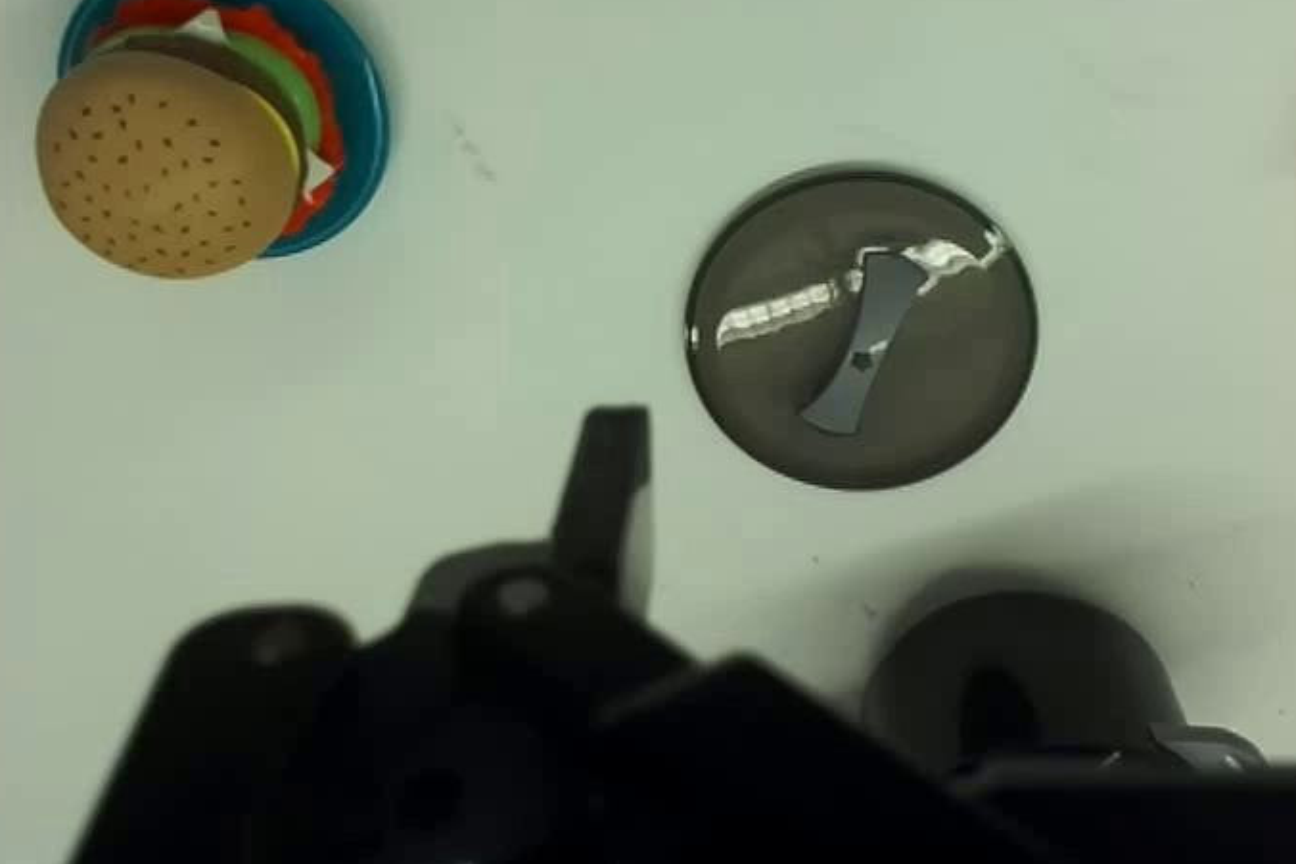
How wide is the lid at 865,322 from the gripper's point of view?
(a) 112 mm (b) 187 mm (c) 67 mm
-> a
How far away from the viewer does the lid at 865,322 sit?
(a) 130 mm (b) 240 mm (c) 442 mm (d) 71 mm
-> c
